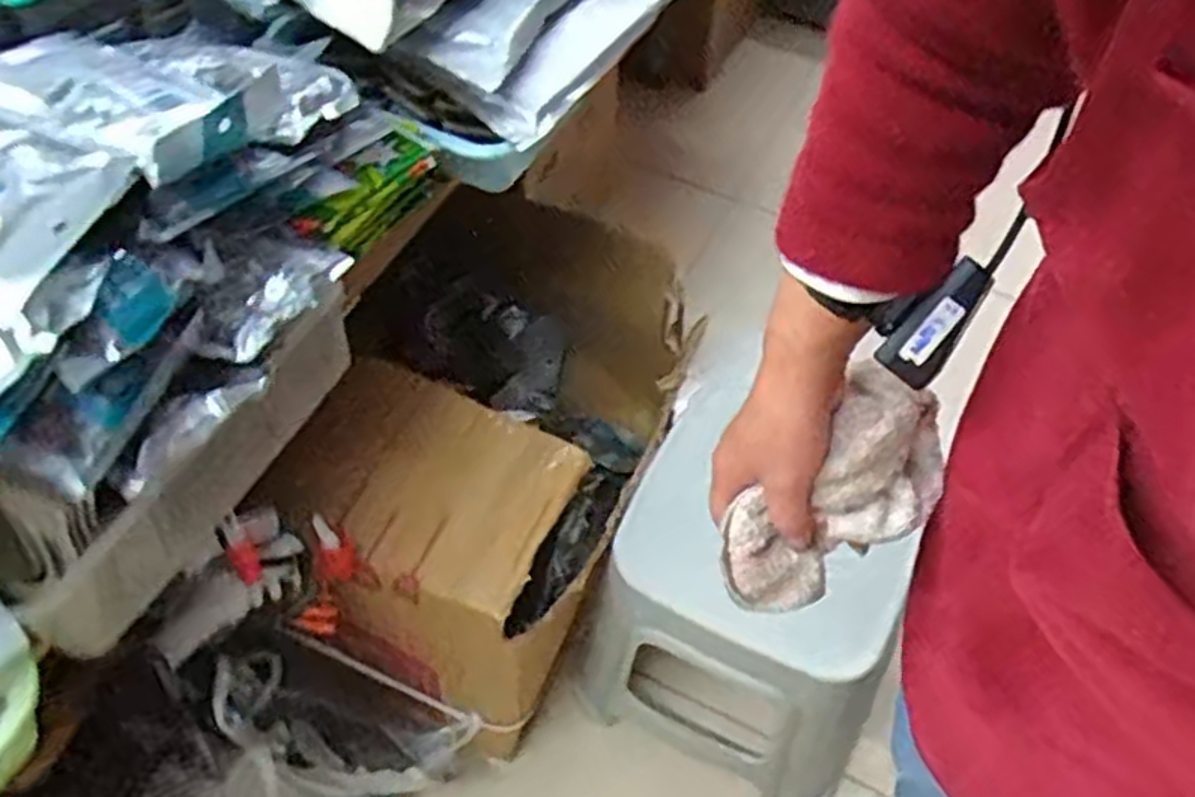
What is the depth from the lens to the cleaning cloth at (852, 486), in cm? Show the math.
Edge pixels: (932, 392), (743, 607)
True size across the line of sight: about 16.6 cm
Apparent size = sqrt((932 - 743)^2 + (607 - 392)^2) = 286 px
Focal length: about 920 px
Depth = focal length * true size / apparent size = 920 * 16.6 / 286 = 53.4 cm
